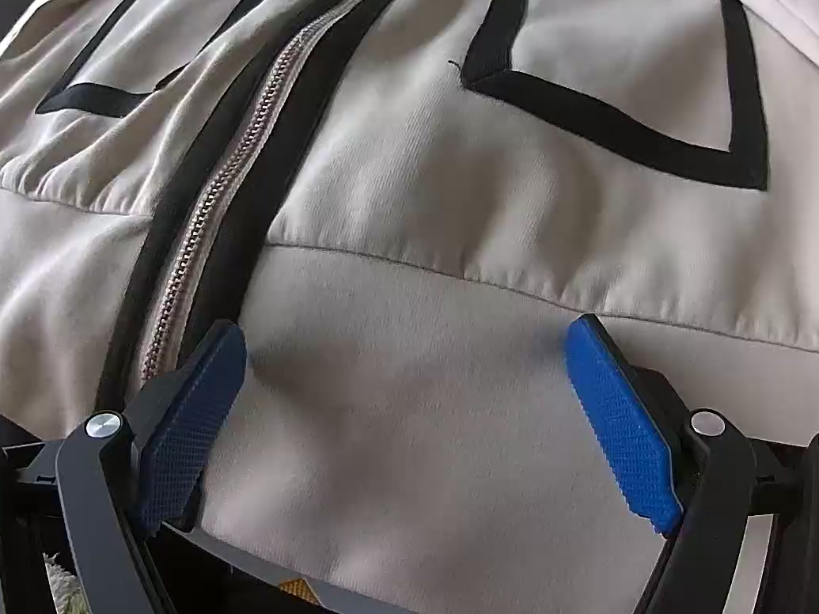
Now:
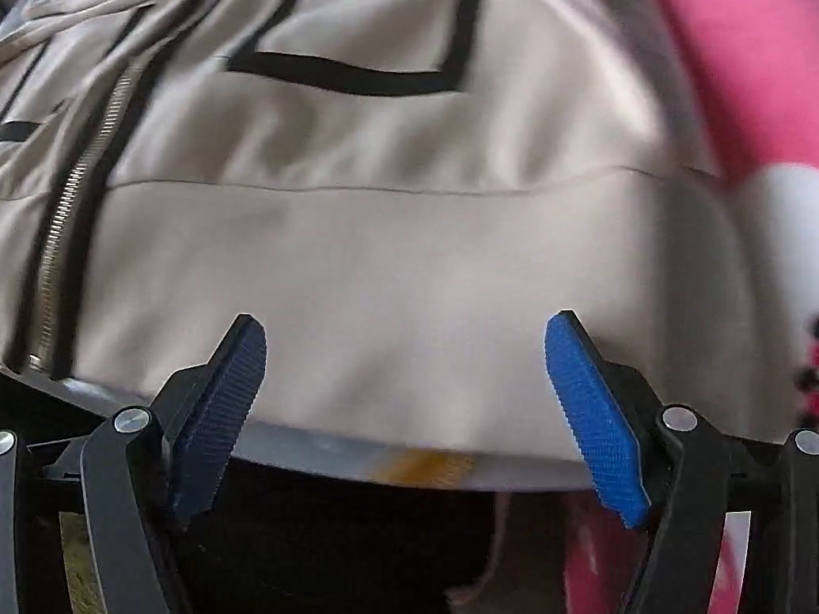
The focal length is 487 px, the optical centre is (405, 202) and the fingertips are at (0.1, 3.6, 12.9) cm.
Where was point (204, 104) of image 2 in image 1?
[439, 137]
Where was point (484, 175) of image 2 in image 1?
[808, 321]
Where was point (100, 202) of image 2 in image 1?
[253, 264]
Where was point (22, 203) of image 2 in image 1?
[107, 224]
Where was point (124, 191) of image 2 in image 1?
[301, 257]
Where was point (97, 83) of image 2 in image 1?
[228, 55]
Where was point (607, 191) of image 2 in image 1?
out of view
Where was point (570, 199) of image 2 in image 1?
out of view
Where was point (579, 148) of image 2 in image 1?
out of view
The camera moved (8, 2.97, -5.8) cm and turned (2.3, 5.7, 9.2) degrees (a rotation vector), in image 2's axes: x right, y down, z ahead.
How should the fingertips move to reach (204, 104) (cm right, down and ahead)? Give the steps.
Same point in image 1: (439, 137)
Lens distortion: too large to triangulate
Depth by eye ~ 19.4 cm
Right of the camera ~ -8.6 cm
Down from the camera ~ -4.2 cm
From the fingertips = (right, down, depth) - fingertips = (-8.6, -4.2, 19.4) - (0.1, 3.6, 12.9) = (-8.7, -7.8, 6.5) cm
Between the fingers? no
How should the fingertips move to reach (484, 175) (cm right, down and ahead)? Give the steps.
Same point in image 1: (808, 321)
Lens distortion: too large to triangulate
Depth by eye ~ 16.6 cm
Right of the camera = (x - centre x) * depth / focal length = (484 - 405) * 16.6 / 487 = 2.7 cm
Down from the camera = (y - centre y) * depth / focal length = (175 - 202) * 16.6 / 487 = -0.9 cm
From the fingertips = (right, down, depth) - fingertips = (2.7, -0.9, 16.6) - (0.1, 3.6, 12.9) = (2.6, -4.5, 3.7) cm
Between the fingers? no
